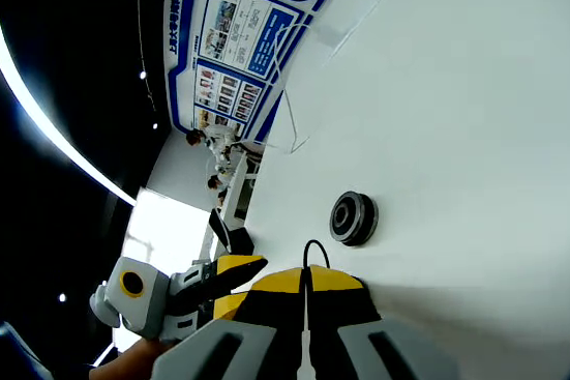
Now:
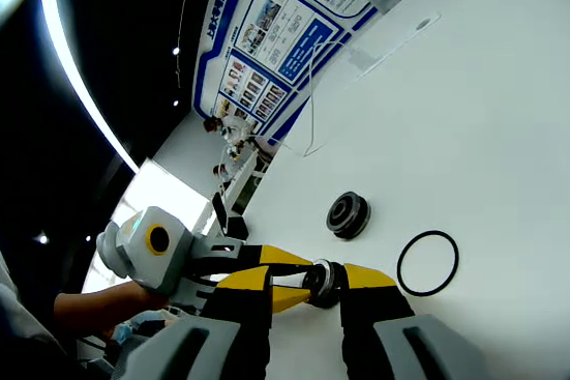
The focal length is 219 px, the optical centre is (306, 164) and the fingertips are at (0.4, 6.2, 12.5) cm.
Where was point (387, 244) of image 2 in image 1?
[403, 247]
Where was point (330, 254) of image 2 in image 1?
[342, 264]
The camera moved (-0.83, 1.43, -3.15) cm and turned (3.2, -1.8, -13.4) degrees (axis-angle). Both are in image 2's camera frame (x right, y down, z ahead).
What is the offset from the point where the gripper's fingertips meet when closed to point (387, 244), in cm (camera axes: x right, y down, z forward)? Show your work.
Same point in image 1: (403, 247)
Lens distortion: too large to triangulate
Estimated depth ≈ 14.8 cm
Right of the camera ≈ 6.1 cm
Down from the camera ≈ 6.0 cm
Offset = (right, down, depth) - fingertips = (6.1, 6.0, 14.8) - (0.4, 6.2, 12.5) = (5.7, -0.2, 2.3) cm
Between the fingers? no
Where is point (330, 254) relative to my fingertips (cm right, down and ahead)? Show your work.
Same point in image 1: (342, 264)
Lens distortion: too large to triangulate
Estimated depth ≈ 20.0 cm
Right of the camera ≈ 2.4 cm
Down from the camera ≈ 8.7 cm
Offset = (right, down, depth) - fingertips = (2.4, 8.7, 20.0) - (0.4, 6.2, 12.5) = (2.0, 2.5, 7.5) cm
Between the fingers? no
